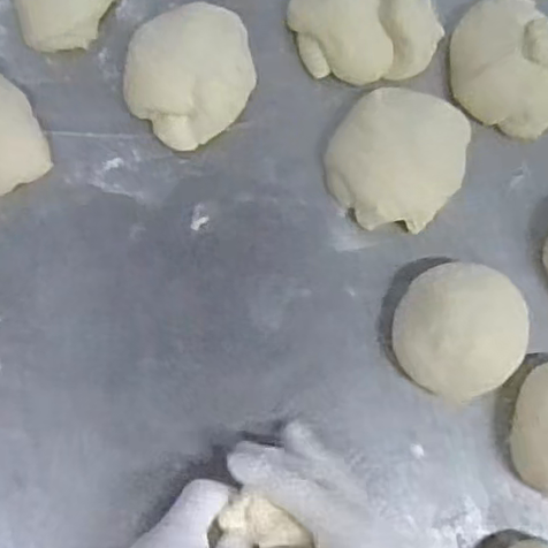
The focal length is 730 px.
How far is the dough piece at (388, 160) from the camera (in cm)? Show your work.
Endpoints: (323, 160), (466, 160)
True size ≈ 10.8 cm
Size in pixels = 466 − 323 = 143 px
Depth = focal length × true size / size in pixels = 730 × 10.8 / 143 = 55.1 cm
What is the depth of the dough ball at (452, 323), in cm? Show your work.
Endpoints: (460, 261), (460, 402)
True size ≈ 10.0 cm
Size in pixels = 402 − 261 = 141 px
Depth = focal length × true size / size in pixels = 730 × 10.0 / 141 = 51.8 cm
